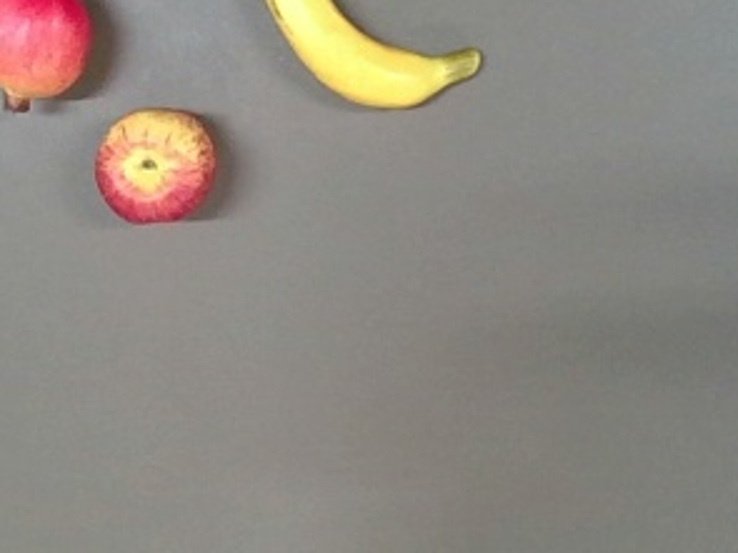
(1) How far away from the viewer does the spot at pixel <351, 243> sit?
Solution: 64 cm.
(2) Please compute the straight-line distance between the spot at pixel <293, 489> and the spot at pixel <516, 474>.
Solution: 15 cm.
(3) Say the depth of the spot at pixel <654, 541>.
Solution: 68 cm.
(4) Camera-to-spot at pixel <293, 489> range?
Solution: 68 cm.
